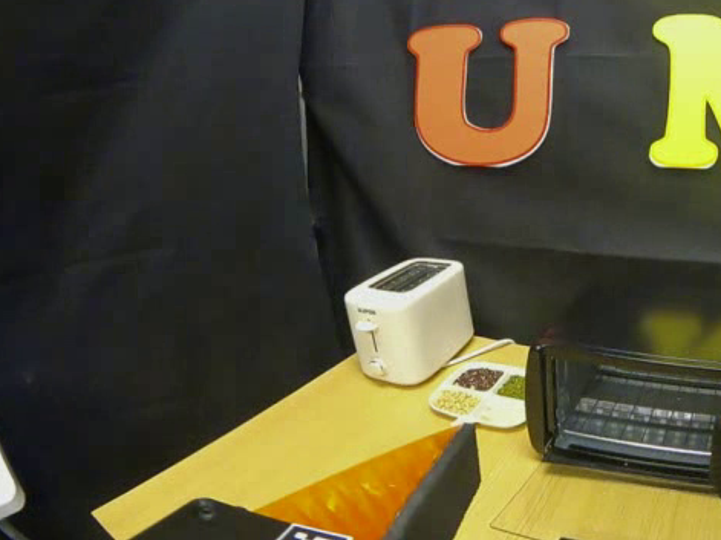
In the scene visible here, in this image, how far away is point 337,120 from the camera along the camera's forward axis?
943mm

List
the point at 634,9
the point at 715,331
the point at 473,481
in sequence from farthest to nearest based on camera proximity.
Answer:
the point at 634,9
the point at 715,331
the point at 473,481

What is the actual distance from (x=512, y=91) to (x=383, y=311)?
454 millimetres

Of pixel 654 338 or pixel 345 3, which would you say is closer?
pixel 654 338

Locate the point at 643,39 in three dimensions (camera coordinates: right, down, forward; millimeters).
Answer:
(397, -408, 574)

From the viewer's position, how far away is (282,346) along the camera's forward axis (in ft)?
3.438

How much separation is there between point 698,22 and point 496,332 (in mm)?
708

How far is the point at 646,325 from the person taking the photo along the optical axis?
0.433 meters

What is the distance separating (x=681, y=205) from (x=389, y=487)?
0.704m

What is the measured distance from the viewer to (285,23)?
0.878 meters

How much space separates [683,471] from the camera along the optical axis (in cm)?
39.0

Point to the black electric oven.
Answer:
[689, 381]

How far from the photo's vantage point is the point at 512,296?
0.834 m

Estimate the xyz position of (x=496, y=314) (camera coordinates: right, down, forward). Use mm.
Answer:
(245, 93, 866)

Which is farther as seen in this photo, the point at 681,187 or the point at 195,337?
the point at 195,337

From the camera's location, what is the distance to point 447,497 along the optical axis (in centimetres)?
12.1

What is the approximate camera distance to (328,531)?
0.316 ft

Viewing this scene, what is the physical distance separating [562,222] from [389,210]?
1.117 ft
